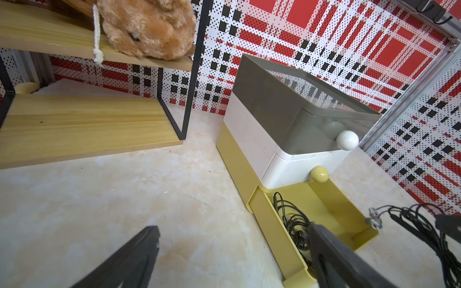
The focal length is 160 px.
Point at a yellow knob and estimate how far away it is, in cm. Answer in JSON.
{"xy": [319, 172], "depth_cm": 27.9}
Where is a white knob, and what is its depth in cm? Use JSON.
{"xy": [348, 138], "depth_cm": 23.8}
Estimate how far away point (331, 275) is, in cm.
8.0
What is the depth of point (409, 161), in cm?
63.4
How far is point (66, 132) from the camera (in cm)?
30.3
